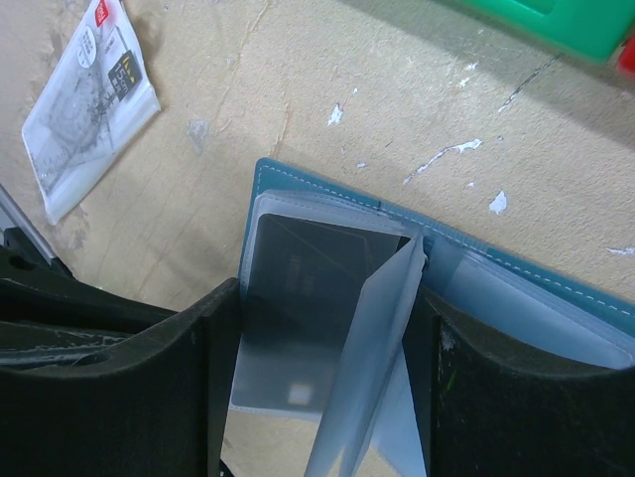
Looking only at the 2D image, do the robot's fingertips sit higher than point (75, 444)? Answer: Yes
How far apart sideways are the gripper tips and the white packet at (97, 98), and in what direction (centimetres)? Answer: Left by 14 centimetres
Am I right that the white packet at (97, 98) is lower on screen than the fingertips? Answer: No
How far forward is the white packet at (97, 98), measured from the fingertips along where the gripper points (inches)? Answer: 5 inches
